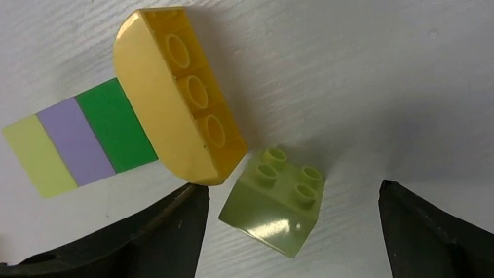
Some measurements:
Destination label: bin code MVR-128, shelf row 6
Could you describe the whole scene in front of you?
I'm looking down at a plain greyish-white surface with a yellow studded block and a smaller green studded block close together. A flat strip with lime, lilac and dark green sections lies to the left, reaching up to the yellow block. My two dark gripper fingers show along the bottom of the view, and the right side of the surface is mostly empty.
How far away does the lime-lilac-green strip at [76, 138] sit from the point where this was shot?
13.7 centimeters.
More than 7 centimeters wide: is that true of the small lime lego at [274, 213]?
No.
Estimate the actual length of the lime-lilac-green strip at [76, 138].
3.0 centimeters.
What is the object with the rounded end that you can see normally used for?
It is a toy building block, used for clicking together with other blocks to build things.
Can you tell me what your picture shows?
It shows a yellow toy block with a rounded end and a small green toy block on a pale surface, next to a strip of lime, lilac and green, with dark gripper fingers at the bottom edge.
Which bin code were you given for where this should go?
The bin code is MVR-128.
